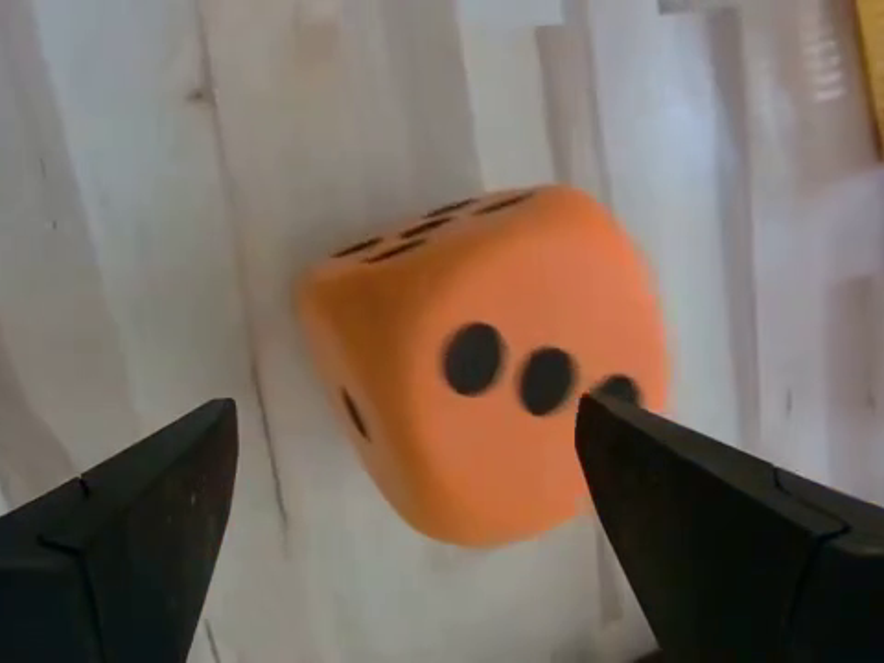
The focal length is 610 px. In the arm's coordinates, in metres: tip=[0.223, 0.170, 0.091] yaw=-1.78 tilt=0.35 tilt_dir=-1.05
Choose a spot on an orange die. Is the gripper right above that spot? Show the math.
Orange die: at (488, 389)
Spot straight below the gripper: (377, 392)
Error right in the picture ≈ 0.026 m
Error up in the picture ≈ -0.001 m
Picture right, in the arm's axes = (cos(yaw), sin(yaw)) = (cos(-1.78), sin(-1.78)) = (-0.208, -0.978)
Picture up, in the arm's axes = (-sin(yaw), cos(yaw)) = (0.978, -0.208)
Move = error right · picture right + error up · picture up = 0.026 · (-0.208, -0.978) + (-0.001) · (0.978, -0.208) = (-0.006, -0.025) m
Goal = tip + move = (0.223, 0.170) + (-0.006, -0.025) = (0.217, 0.145) m
Length of the move = √((-0.006)² + (-0.025)²) = 0.026 m
Lined up (within 0.02 m)? 0.026 ≥ 0.02, so no
